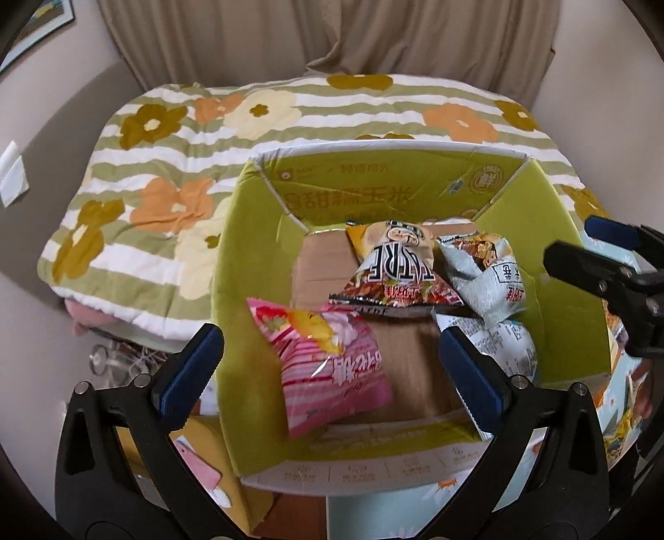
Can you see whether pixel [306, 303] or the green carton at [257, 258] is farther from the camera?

pixel [306, 303]

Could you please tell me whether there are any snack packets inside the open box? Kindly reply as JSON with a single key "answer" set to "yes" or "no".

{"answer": "yes"}

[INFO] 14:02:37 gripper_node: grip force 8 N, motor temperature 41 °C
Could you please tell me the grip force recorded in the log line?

It was 8 N.

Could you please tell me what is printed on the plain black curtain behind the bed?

The curtain is beige-brown, not black.

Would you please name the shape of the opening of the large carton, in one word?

Rectangular

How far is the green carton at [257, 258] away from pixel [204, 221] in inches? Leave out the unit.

16.3

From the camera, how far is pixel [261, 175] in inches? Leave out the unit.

8.6

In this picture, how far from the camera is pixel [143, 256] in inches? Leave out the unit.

18.3

